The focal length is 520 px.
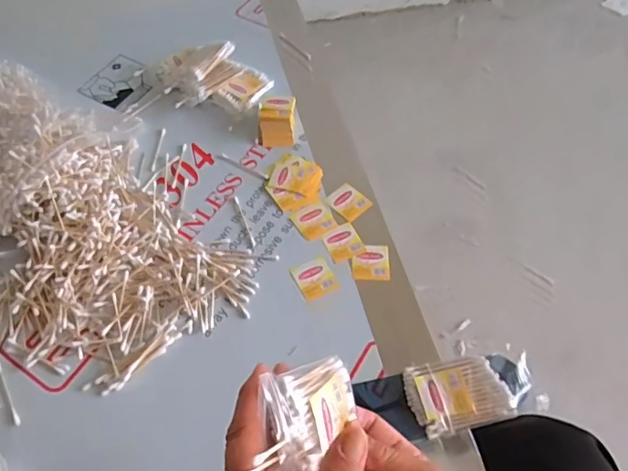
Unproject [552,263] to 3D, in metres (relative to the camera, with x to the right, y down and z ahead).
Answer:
(0.564, 0.066, 1.300)

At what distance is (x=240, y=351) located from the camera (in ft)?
1.697

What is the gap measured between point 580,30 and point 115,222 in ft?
4.710

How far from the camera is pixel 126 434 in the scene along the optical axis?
0.472 m

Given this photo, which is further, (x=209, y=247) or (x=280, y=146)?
(x=280, y=146)

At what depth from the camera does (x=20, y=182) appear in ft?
1.670

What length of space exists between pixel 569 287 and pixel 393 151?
0.540m

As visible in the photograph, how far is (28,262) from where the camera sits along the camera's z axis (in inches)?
20.58

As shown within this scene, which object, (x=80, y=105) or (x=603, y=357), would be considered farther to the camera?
(x=603, y=357)

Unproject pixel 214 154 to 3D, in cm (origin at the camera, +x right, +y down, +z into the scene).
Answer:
(-12.5, -10.1, 64.4)

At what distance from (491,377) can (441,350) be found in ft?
1.705

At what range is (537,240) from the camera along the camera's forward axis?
1.294 m

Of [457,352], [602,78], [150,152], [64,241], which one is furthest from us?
[602,78]

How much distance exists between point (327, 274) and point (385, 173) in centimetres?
92.7

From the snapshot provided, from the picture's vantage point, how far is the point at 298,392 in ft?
0.933

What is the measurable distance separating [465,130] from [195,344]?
3.472ft

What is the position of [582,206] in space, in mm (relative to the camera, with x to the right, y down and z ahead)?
(600, -65, 1234)

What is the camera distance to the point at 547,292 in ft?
3.515

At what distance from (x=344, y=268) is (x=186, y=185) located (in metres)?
0.215

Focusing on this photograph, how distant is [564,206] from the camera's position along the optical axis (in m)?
1.256

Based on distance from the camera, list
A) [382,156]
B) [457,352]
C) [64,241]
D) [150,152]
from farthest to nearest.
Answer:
[382,156] > [457,352] > [150,152] > [64,241]

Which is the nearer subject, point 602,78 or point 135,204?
point 135,204

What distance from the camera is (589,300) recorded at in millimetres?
1255
